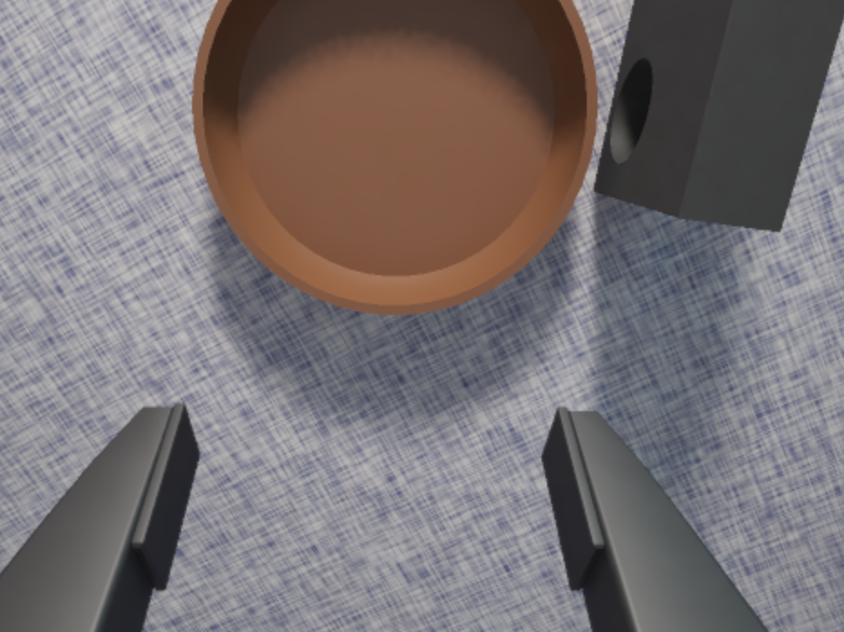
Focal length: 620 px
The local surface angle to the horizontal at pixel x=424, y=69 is 0°.
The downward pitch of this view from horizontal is 74°.
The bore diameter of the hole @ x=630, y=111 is 3.3 cm.
